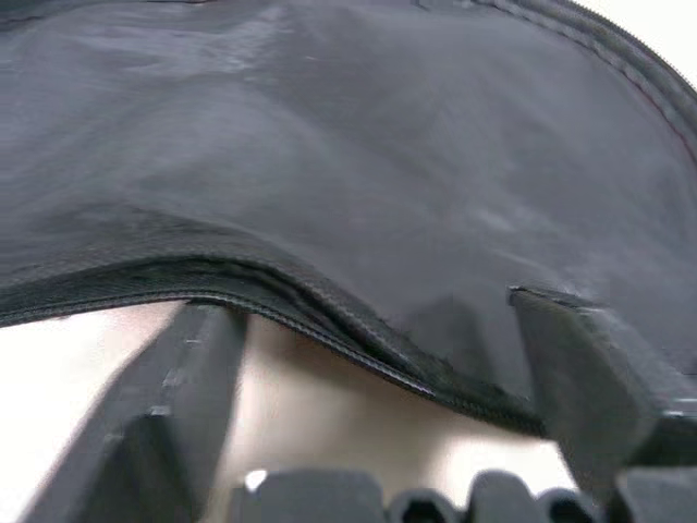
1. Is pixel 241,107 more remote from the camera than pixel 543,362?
Yes.
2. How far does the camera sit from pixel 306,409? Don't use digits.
Eleven centimetres.
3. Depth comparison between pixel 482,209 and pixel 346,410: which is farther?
Pixel 482,209.
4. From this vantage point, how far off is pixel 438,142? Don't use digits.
Fifteen centimetres.
